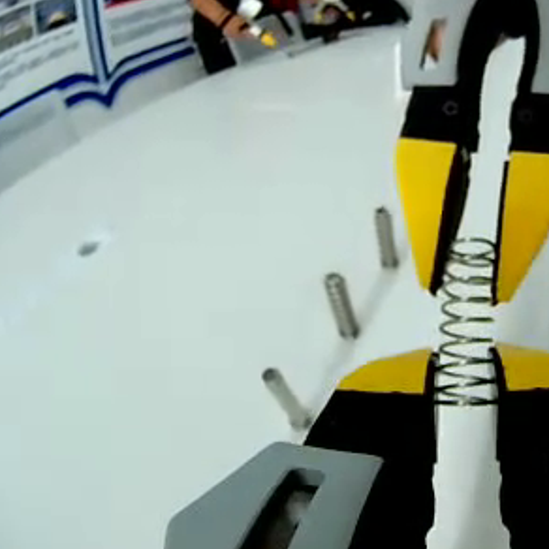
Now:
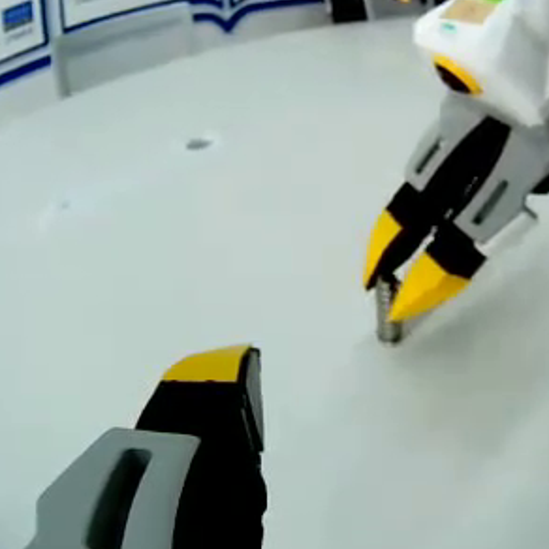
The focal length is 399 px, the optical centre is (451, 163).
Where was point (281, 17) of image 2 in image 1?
[156, 80]
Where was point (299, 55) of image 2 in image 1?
[173, 120]
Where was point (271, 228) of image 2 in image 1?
[171, 326]
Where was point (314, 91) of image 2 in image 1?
[190, 158]
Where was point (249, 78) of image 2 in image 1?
[127, 158]
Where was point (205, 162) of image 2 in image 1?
[99, 266]
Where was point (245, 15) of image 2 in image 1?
[121, 86]
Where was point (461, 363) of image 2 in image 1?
hidden
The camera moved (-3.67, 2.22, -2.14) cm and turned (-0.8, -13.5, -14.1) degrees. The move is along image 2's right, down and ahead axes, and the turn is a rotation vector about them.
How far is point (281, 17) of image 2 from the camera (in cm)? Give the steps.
Same point in image 1: (156, 80)
Lens distortion: too large to triangulate
Depth by eye ≈ 223.0 cm
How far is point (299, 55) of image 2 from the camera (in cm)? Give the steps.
Same point in image 1: (173, 120)
Lens distortion: too large to triangulate
Depth by eye ≈ 88.6 cm
